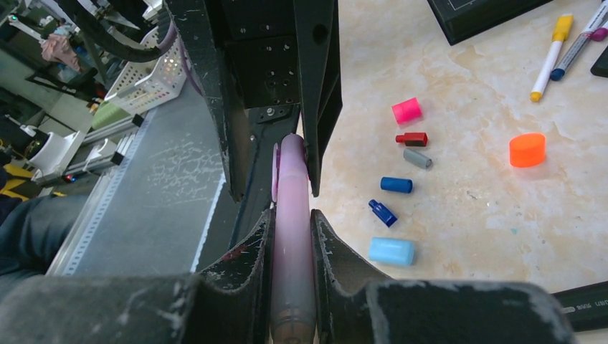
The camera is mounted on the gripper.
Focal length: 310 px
Input: For my depth test, please say which of the surface at (576, 266) and the surface at (26, 24) is the farther object. Use a full sentence.
Output: Between the surface at (576, 266) and the surface at (26, 24), the more distant from the lens is the surface at (26, 24).
Input: Taking depth into account, what's the distance between the surface at (133, 99) and the surface at (523, 137)? No need to be exact. Use a full sentence.
Output: Going straight from the surface at (133, 99) to the surface at (523, 137) covers 83 centimeters.
Input: How far does the camera sit from the surface at (384, 25)? No need to be exact. Use a full sentence.
Output: The surface at (384, 25) sits 50 centimeters from the camera.
Input: Camera distance of the surface at (561, 24)? No need to be exact. Use a full sentence.
Output: The surface at (561, 24) lies at roughly 32 centimeters from the camera.
Input: what depth is the surface at (523, 137) at
No need to be exact. Use a full sentence.
Output: The surface at (523, 137) sits 27 centimeters from the camera.
